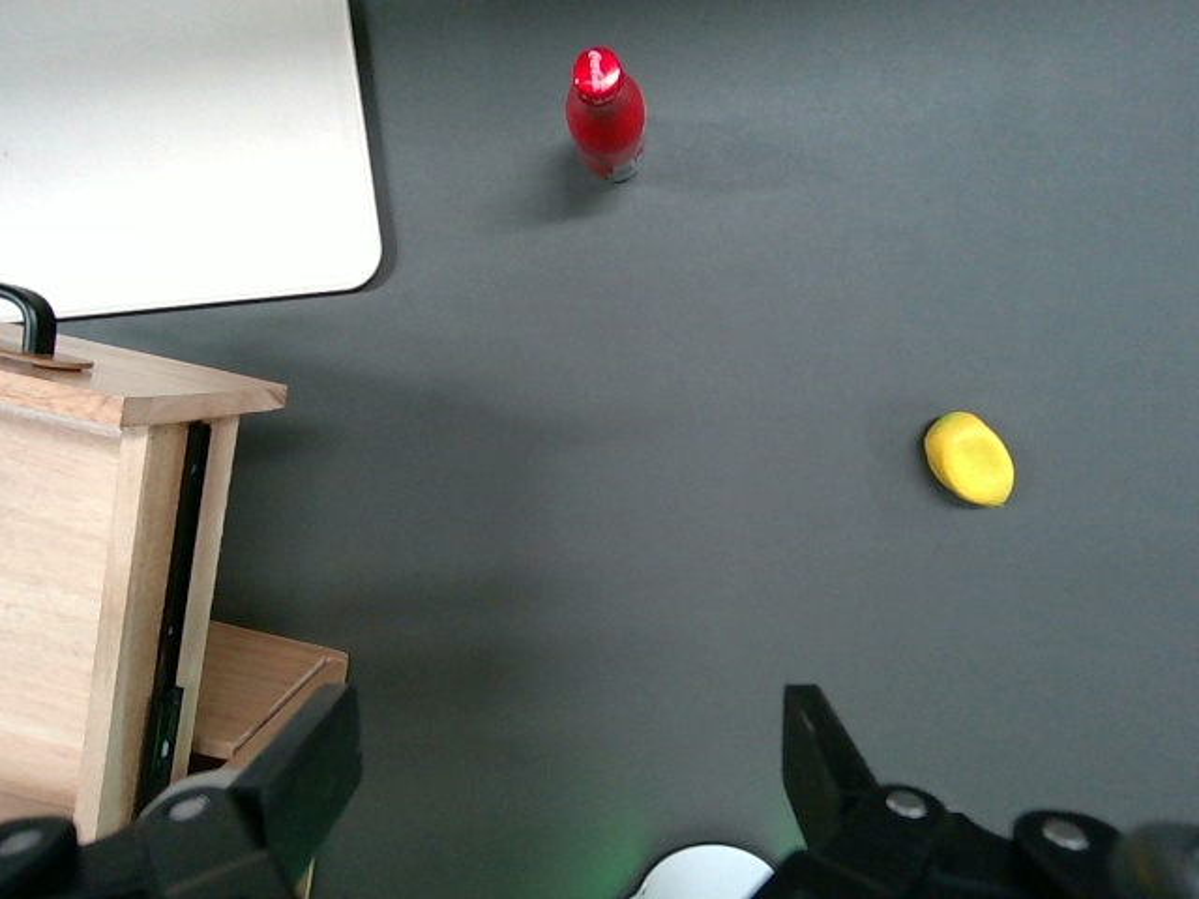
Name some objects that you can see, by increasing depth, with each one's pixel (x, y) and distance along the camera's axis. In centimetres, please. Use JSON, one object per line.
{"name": "wooden cabinet", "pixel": [115, 472], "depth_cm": 42.9}
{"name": "red bottle", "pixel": [606, 109], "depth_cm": 43.7}
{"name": "yellow lemon", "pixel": [963, 452], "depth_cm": 58.5}
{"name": "white board", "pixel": [154, 154], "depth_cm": 59.0}

